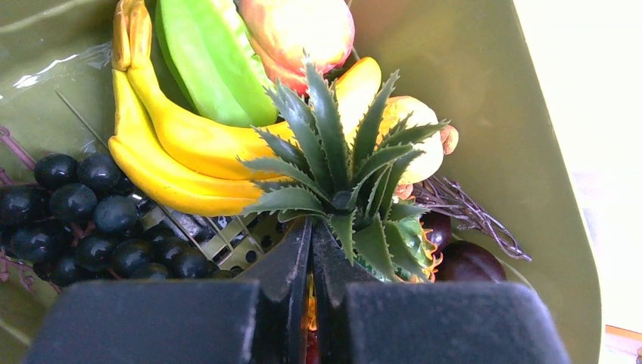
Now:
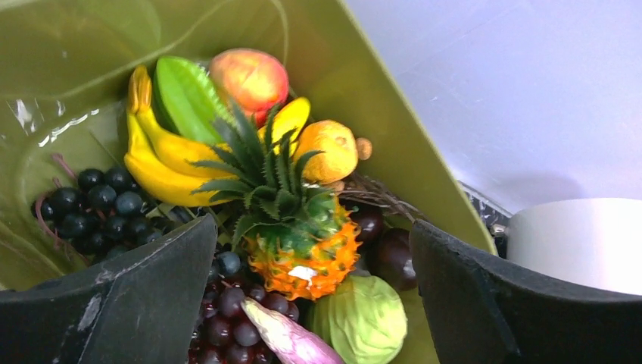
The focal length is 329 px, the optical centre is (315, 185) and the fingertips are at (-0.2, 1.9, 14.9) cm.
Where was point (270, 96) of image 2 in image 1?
[333, 55]
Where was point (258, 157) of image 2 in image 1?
[335, 157]
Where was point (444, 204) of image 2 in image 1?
[548, 224]
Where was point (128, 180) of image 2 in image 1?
[114, 176]
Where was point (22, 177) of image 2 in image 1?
out of view
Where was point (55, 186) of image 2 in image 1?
[1, 182]
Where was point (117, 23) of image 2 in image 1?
out of view
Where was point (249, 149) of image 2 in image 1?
[324, 143]
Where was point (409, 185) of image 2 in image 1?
[501, 192]
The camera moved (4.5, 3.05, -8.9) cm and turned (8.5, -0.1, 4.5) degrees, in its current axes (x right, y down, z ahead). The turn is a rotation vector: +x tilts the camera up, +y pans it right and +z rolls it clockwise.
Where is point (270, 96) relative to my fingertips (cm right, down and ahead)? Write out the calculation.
Same point in image 1: (333, 55)
Lens distortion: small
With the camera's turn undone = (333, 55) rotated by (-8.5, 0.1, -4.5) degrees = (325, 108)
Parallax in x = 325 - 270 = 55 px
Pixels from centre = 325 - 315 = 10 px
Depth = (focal length × move right - pixels from centre × move ahead) / parallax = (329 × 4.5 - 10 × (-8.9)) / 55 = (1480.5 - (-89)) / 55 = 1569.5 / 55 = 28.5 cm
Right of the camera = (x - centre x) × depth / focal length = (270 - 315) × 28.5 / 329 = -3.9 cm
Down from the camera = (y - centre y) × depth / focal length = (96 - 185) × 28.5 / 329 = -7.7 cm
From the fingertips = (right, down, depth) - fingertips = (-3.9, -7.7, 28.5) - (-0.2, 1.9, 14.9) = (-3.7, -9.6, 13.6) cm
Is that point where the fingertips would close? no
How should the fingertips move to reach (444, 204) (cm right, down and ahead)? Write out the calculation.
Same point in image 1: (548, 224)
Lens distortion: small
With the camera's turn undone = (548, 224) rotated by (-8.5, 0.1, -4.5) degrees = (559, 256)
Parallax in x = 559 - 444 = 115 px
Pixels from centre = 559 - 315 = 244 px
Depth = (focal length × move right - pixels from centre × move ahead) / parallax = (329 × 4.5 - 244 × (-8.9)) / 115 = (1480.5 - (-2171.6)) / 115 = 3652.1 / 115 = 31.8 cm
Right of the camera ≈ 12.6 cm
Down from the camera ≈ 1.9 cm
From the fingertips = (right, down, depth) - fingertips = (12.6, 1.9, 31.8) - (-0.2, 1.9, 14.9) = (12.8, 0.0, 16.9) cm
Is that point where the fingertips would close? no
